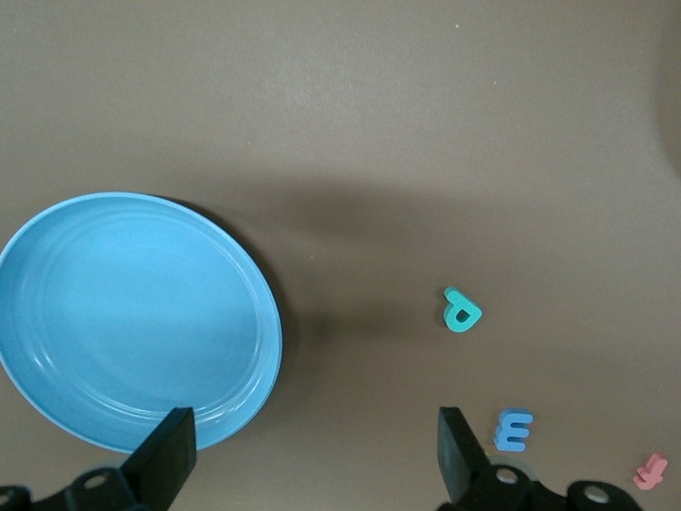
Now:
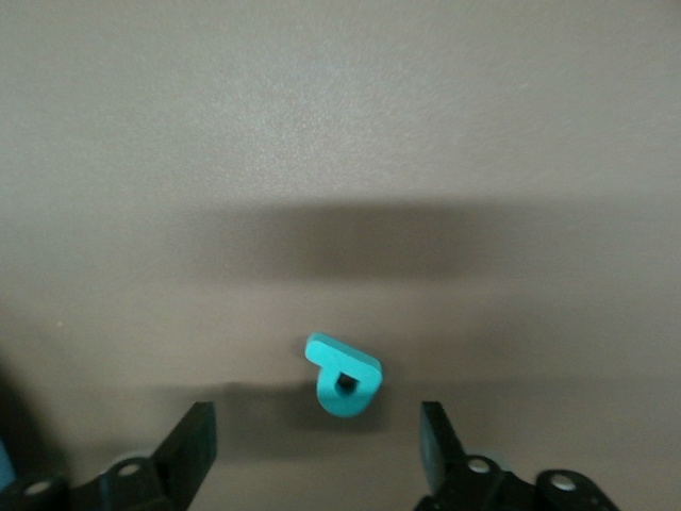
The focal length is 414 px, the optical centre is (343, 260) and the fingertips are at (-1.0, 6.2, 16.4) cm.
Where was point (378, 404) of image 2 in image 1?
[476, 329]
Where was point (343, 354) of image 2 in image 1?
[466, 300]
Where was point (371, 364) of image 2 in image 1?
[478, 307]
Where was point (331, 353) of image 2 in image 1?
[459, 299]
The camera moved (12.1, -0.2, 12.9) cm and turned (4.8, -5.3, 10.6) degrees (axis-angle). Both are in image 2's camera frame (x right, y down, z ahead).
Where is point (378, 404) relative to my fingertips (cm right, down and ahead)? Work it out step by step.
In image 1: (476, 329)
Lens distortion: small
Without the rotation = (476, 329) rotated by (-4.8, 5.3, -10.6) degrees = (536, 337)
Disparity in x = 536 - 378 = 158 px
Pixels from centre = 536 - 343 = 193 px
Depth = (focal length · move right - pixels from centre · move ahead) / disparity = (414 · 12.1 - 193 · 12.9) / 158 = (5009.4 - 2489.7) / 158 = 2519.7 / 158 = 15.9 cm
Right of the camera = (x - centre x) · depth / focal length = (378 - 343) · 15.9 / 414 = 1.3 cm
Down from the camera = (y - centre y) · depth / focal length = (404 - 260) · 15.9 / 414 = 5.5 cm
From the fingertips = (right, down, depth) - fingertips = (1.3, 5.5, 15.9) - (-1.0, 6.2, 16.4) = (2.3, -0.7, -0.5) cm
Between the fingers? maybe
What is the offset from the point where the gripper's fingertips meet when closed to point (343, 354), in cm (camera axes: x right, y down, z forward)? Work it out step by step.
In image 1: (466, 300)
Lens distortion: small
Without the rotation = (466, 300) rotated by (-4.8, 5.3, -10.6) degrees = (519, 309)
Disparity in x = 519 - 343 = 176 px
Pixels from centre = 519 - 343 = 176 px
Depth = (focal length · move right - pixels from centre · move ahead) / disparity = (414 · 12.1 - 176 · 12.9) / 176 = (5009.4 - 2270.4) / 176 = 2739 / 176 = 15.6 cm
Right of the camera = (x - centre x) · depth / focal length = (343 - 343) · 15.6 / 414 = 0.0 cm
Down from the camera = (y - centre y) · depth / focal length = (354 - 260) · 15.6 / 414 = 3.5 cm
From the fingertips = (right, down, depth) - fingertips = (0.0, 3.5, 15.6) - (-1.0, 6.2, 16.4) = (1.0, -2.7, -0.8) cm
Between the fingers? no
